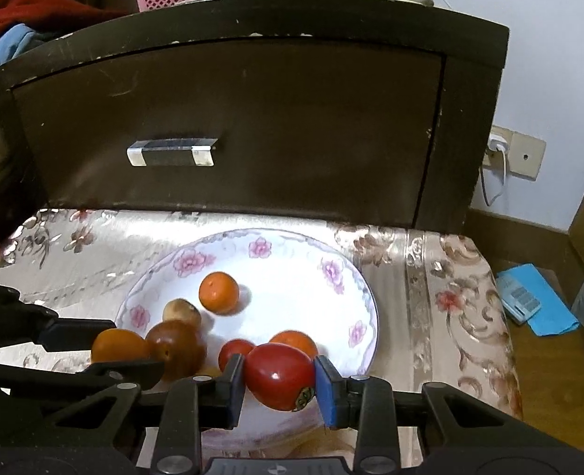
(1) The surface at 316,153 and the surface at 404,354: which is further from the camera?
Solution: The surface at 316,153.
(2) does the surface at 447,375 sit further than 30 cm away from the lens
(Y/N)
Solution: N.
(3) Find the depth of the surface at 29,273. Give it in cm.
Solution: 30.3 cm.
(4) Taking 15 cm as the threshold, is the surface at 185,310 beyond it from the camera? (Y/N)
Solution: Y.
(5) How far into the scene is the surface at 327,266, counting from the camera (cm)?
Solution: 26.1 cm.
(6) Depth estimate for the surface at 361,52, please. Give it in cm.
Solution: 22.8 cm.
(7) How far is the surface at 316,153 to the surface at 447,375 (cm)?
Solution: 20.2 cm.
